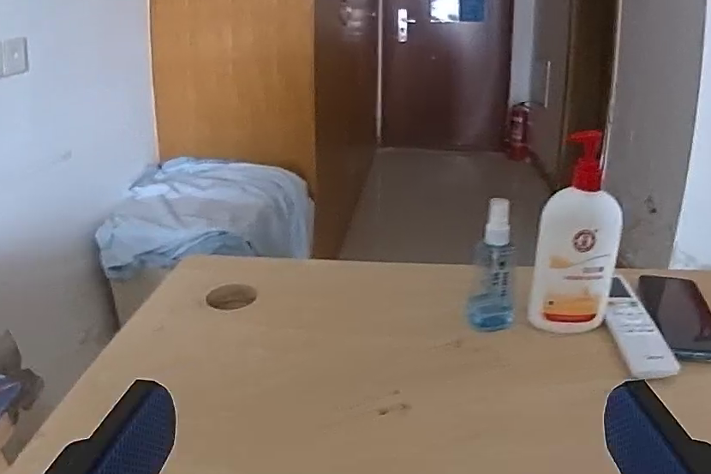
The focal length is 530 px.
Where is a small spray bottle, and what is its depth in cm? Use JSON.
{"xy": [492, 303], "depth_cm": 49.9}
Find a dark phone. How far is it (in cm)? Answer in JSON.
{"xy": [677, 307], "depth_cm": 51.5}
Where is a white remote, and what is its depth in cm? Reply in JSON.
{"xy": [648, 357], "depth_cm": 42.8}
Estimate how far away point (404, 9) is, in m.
3.851
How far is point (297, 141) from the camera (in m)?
1.733
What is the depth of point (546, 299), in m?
0.490
